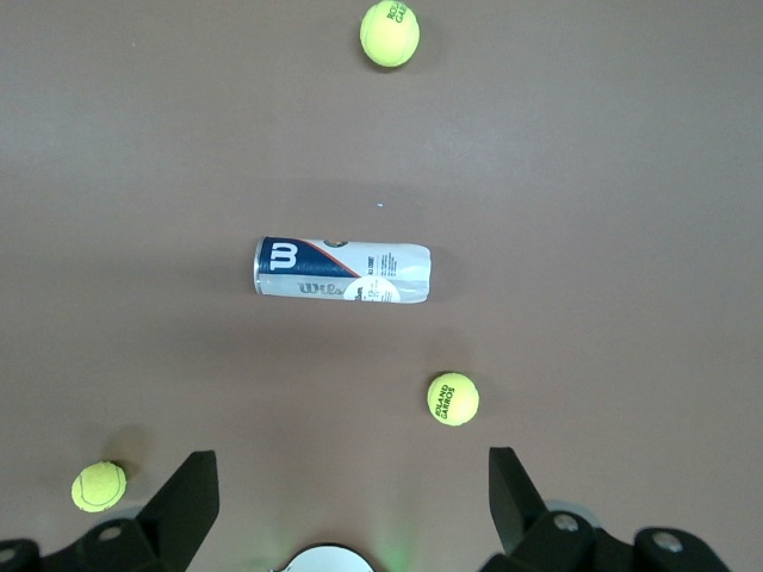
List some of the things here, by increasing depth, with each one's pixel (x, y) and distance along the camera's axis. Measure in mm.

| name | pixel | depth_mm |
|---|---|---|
| yellow tennis ball | [390, 30] | 508 |
| blue and white can | [284, 267] | 545 |
| yellow tennis ball | [453, 399] | 593 |
| yellow tennis ball | [100, 485] | 623 |

